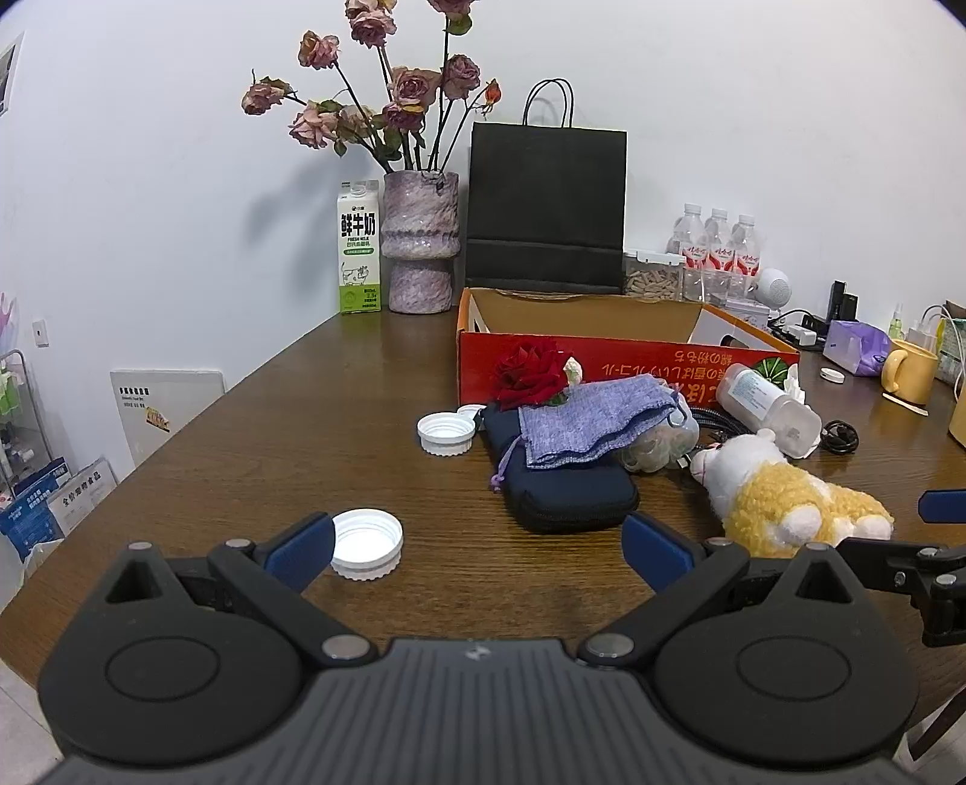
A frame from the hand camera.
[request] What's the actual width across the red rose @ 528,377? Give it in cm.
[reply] approximately 4.9cm
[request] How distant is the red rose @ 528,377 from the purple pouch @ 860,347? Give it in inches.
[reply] approximately 24.6in
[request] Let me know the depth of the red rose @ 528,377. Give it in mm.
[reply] approximately 303mm
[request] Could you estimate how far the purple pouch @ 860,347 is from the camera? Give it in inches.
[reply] approximately 20.7in
